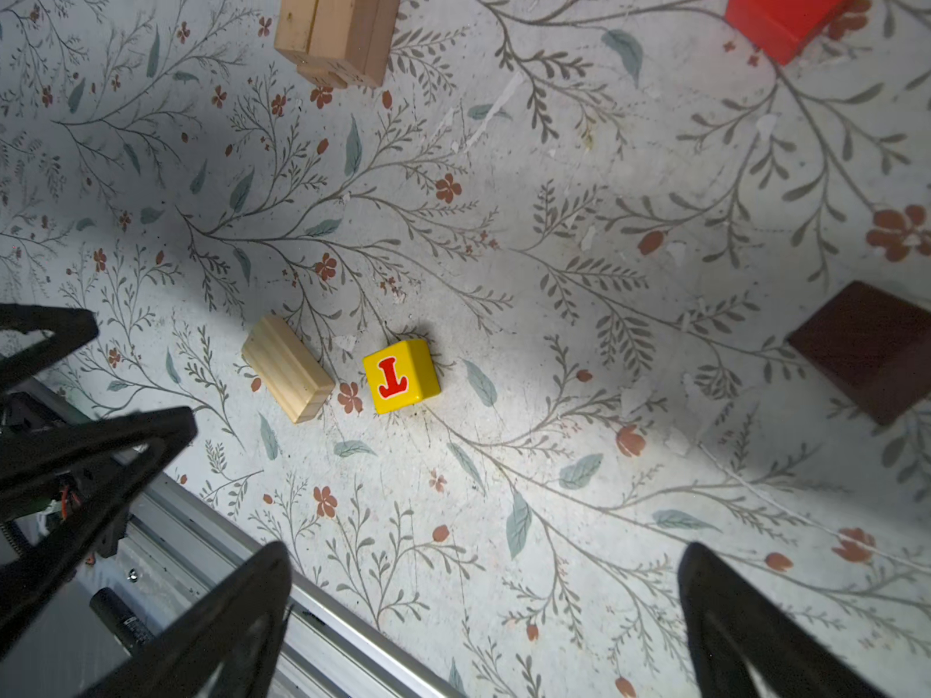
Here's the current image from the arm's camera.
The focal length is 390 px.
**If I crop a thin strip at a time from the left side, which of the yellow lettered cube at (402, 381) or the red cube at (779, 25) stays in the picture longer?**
the red cube

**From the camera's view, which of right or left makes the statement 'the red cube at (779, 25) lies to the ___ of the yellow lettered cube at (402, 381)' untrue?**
left

